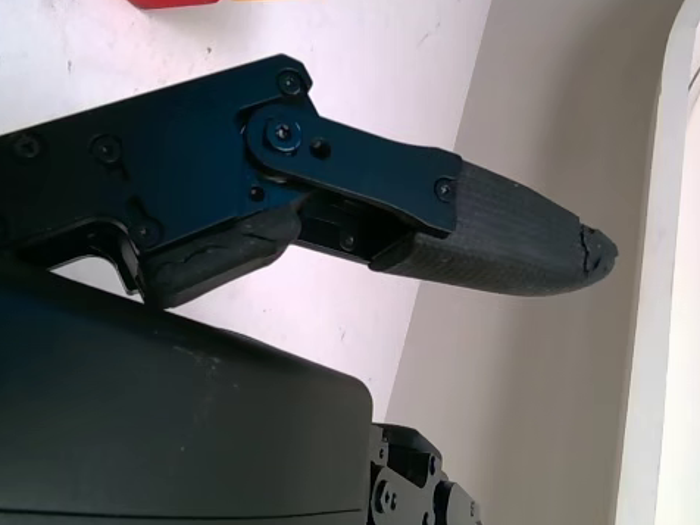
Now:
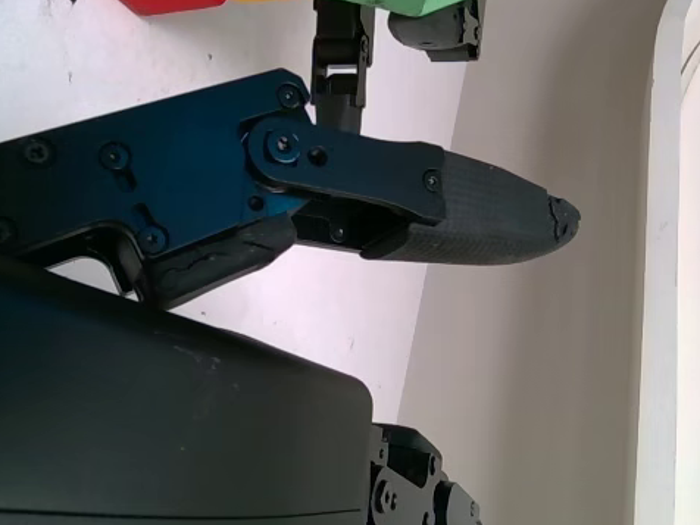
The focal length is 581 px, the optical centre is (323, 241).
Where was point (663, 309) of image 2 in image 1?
[657, 317]
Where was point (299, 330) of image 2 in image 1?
[290, 319]
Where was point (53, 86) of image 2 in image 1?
[53, 74]
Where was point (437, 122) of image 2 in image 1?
[441, 124]
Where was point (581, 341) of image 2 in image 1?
[576, 346]
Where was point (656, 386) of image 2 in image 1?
[645, 392]
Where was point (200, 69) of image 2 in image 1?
[199, 62]
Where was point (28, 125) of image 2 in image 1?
[27, 111]
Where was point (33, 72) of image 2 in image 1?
[34, 61]
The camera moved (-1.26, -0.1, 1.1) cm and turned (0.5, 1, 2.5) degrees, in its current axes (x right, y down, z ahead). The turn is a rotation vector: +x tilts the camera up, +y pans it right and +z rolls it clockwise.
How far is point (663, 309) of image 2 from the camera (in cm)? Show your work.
In image 1: (657, 317)
Lens distortion: small
With the camera's turn undone = (657, 317) rotated by (-0.5, -1, -2.5) degrees = (647, 307)
Shift in x = 647 − 663 = -16 px
Pixels from centre = 647 − 323 = 324 px
Depth = (focal length × move right − pixels from centre × move ahead) ÷ shift = (581 × (-1.26) − 324 × 1.1) ÷ (-16) = (-732.06 − 356.4) ÷ (-16) = -1088.46 ÷ (-16) = 68.0 cm
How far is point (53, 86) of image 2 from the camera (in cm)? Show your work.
In image 1: (53, 74)
Lens distortion: small
With the camera's turn undone = (53, 74) rotated by (-0.5, -1, -2.5) degrees = (34, 90)
Shift in x = 34 − 53 = -19 px
Pixels from centre = 34 − 323 = -289 px
Depth = (focal length × move right − pixels from centre × move ahead) ÷ shift = (581 × (-1.26) − (-289) × 1.1) ÷ (-19) = (-732.06 − (-317.9)) ÷ (-19) = -414.16 ÷ (-19) = 21.8 cm
